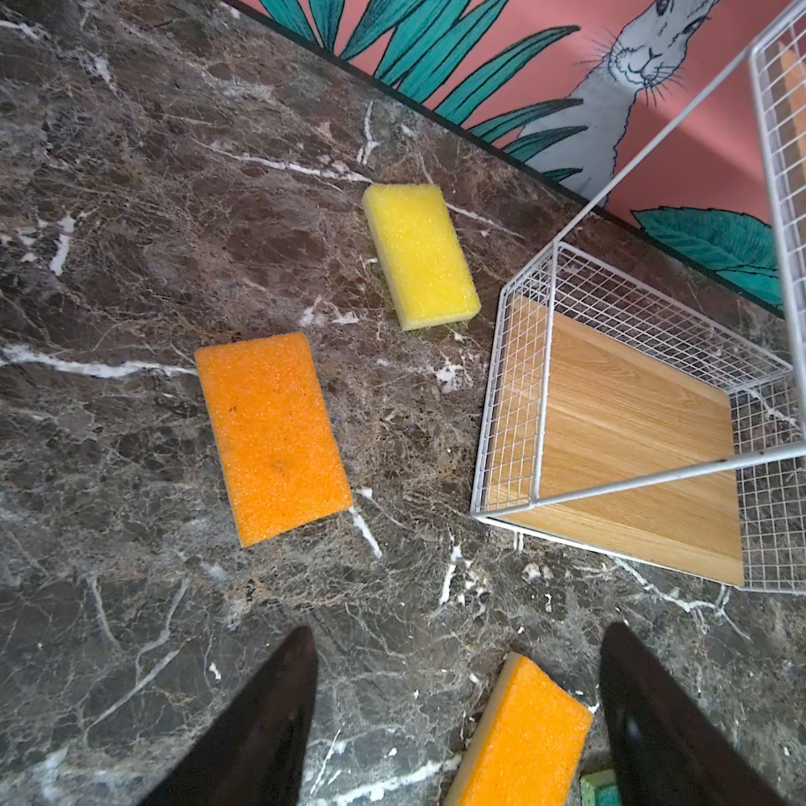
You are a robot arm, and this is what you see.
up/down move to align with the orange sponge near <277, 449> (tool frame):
Down 2.7 inches
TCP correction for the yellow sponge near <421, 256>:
Left 1.1 inches, up 0.5 inches
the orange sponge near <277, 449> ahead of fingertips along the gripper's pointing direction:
6.9 inches
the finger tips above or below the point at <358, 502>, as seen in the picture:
Below
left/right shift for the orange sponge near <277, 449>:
Left 4.4 inches
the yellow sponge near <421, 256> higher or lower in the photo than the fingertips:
Higher
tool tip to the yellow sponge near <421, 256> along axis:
12.4 inches
